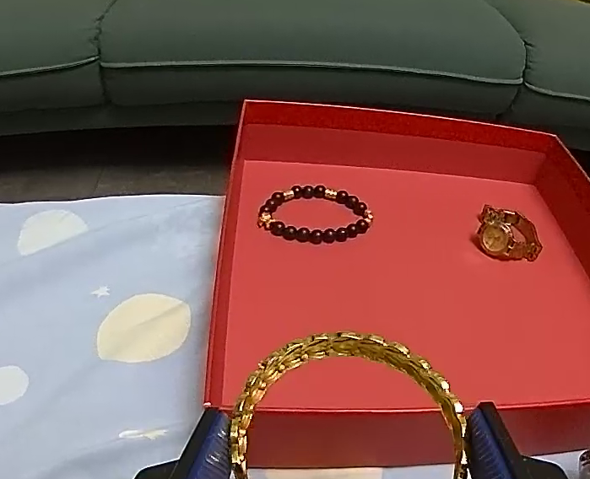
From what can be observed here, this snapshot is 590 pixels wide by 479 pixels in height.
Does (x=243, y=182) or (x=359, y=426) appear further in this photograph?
(x=243, y=182)

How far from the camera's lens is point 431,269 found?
30.9cm

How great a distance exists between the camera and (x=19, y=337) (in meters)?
0.247

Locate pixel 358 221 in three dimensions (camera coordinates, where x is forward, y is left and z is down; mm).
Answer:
(329, -40, -12)

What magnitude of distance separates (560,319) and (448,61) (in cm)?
61.6

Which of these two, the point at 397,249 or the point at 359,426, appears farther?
the point at 397,249

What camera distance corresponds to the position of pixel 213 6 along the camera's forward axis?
772 mm

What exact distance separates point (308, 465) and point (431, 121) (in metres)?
0.257

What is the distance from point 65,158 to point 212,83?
18.96 inches

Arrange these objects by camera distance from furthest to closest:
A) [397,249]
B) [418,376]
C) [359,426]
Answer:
[397,249], [359,426], [418,376]

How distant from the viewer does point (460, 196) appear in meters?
0.369

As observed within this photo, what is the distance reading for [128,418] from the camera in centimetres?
21.7

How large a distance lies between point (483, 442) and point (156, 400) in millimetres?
166

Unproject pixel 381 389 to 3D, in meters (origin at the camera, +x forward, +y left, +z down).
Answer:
(0.239, -0.041, 0.071)

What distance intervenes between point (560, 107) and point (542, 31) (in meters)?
0.154

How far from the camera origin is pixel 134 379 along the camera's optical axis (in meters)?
0.234

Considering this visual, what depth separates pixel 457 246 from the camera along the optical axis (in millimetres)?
327

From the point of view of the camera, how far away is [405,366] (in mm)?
127

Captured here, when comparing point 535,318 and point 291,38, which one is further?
point 291,38

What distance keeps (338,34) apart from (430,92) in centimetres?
18.1

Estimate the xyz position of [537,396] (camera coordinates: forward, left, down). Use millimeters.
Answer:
(239, -124, 80)

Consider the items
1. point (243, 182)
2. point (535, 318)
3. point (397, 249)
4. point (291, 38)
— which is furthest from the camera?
point (291, 38)

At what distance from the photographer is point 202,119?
2.772ft
